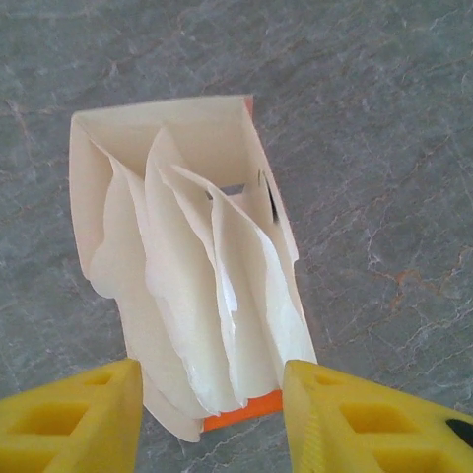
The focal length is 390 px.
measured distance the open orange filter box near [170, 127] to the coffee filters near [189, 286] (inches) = 2
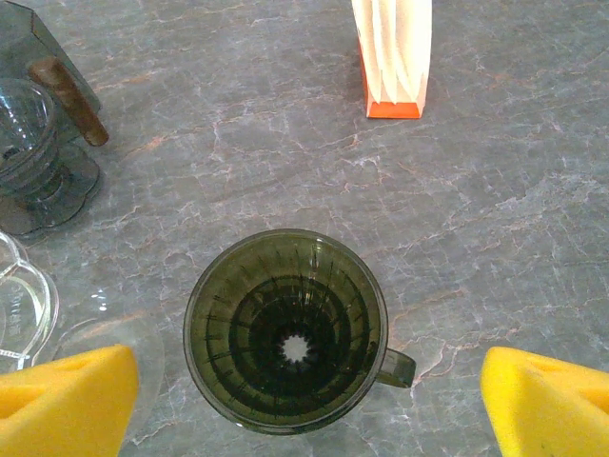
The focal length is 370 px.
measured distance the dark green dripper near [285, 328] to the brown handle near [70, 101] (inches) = 10
